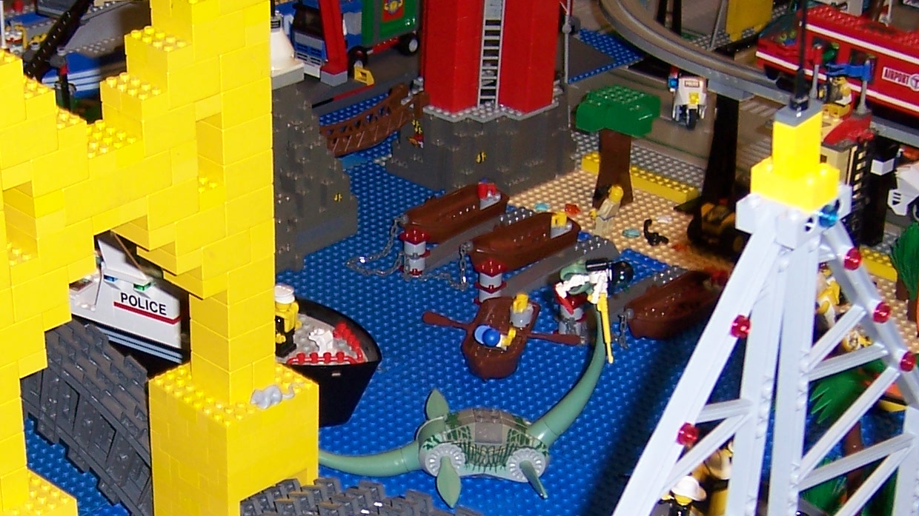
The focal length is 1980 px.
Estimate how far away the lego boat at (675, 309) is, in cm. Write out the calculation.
Opposite edges: (623, 321), (727, 276)
Real span ≈ 7.9 cm
Span in pixels = √((727 - 623)² + (321 - 276)²) = 113 px
Depth = focal length × real span / span in pixels = 1980 × 7.9 / 113 = 138.4 cm
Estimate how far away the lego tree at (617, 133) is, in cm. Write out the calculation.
Opposite edges: (632, 88), (597, 208)
Real span ≈ 9.7 cm
Span in pixels = √((632 - 597)² + (208 - 88)²) = 125 px
Depth = focal length × real span / span in pixels = 1980 × 9.7 / 125 = 153.6 cm
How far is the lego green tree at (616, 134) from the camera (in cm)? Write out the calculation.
Opposite edges: (634, 88), (598, 208)
Real span ≈ 9.8 cm
Span in pixels = √((634 - 598)² + (208 - 88)²) = 125 px
Depth = focal length × real span / span in pixels = 1980 × 9.8 / 125 = 155.2 cm
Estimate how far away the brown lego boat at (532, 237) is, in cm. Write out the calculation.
Opposite edges: (471, 265), (576, 221)
Real span ≈ 8.4 cm
Span in pixels = √((576 - 471)² + (265 - 221)²) = 114 px
Depth = focal length × real span / span in pixels = 1980 × 8.4 / 114 = 145.9 cm
